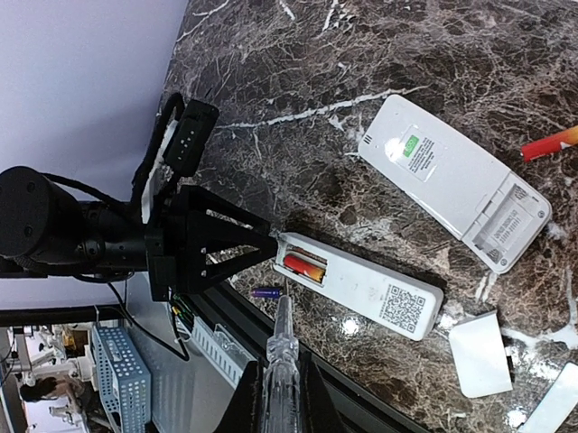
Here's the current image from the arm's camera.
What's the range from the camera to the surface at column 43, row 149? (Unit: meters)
I'd say 0.481m.
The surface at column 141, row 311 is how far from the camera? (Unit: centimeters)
The surface at column 141, row 311 sits about 60.6cm away.
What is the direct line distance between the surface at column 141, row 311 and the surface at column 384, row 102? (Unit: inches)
24.5in or so.
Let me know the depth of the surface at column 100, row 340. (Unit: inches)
About 23.2in.
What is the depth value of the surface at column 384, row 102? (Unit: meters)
It's about 0.205m away.
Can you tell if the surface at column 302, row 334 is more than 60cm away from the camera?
No
